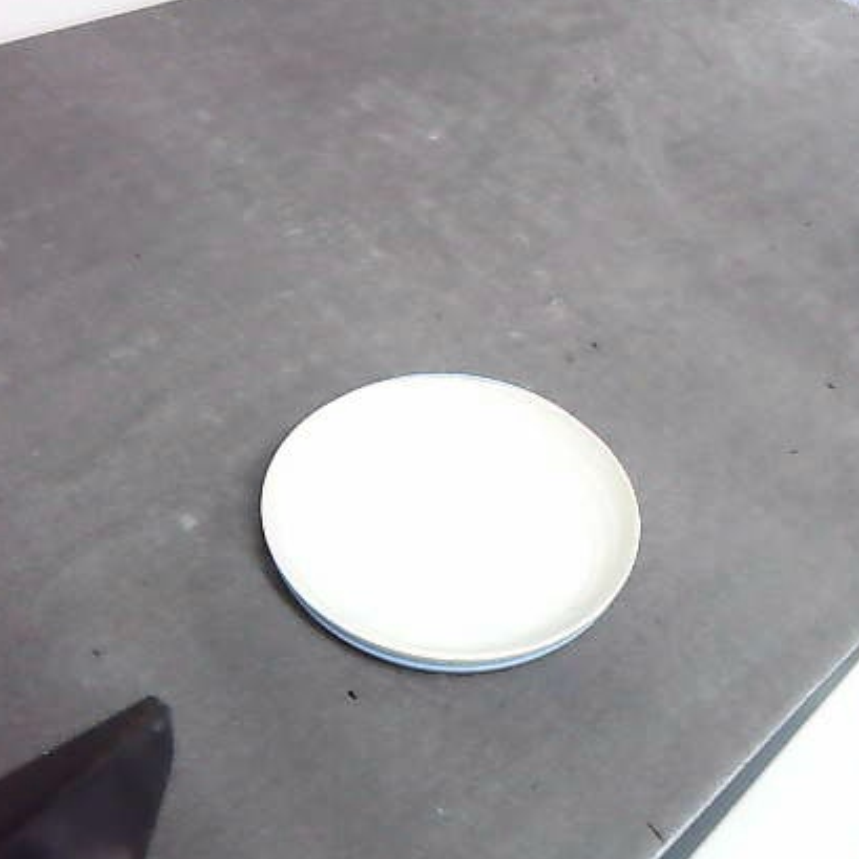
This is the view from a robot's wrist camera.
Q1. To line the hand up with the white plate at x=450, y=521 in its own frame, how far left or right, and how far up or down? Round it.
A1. left: 4 centimeters, then down: 13 centimeters

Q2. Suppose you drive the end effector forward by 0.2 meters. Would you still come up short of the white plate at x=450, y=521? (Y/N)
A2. Y

